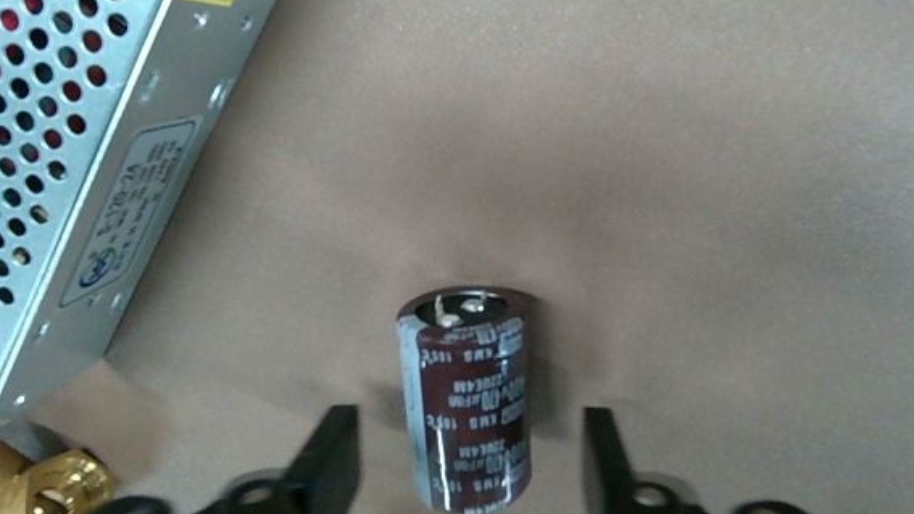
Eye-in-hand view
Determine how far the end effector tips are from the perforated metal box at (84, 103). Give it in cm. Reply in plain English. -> The gap is 11.9 cm.
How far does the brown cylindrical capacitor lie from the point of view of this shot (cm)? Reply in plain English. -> Approximately 13.5 cm.
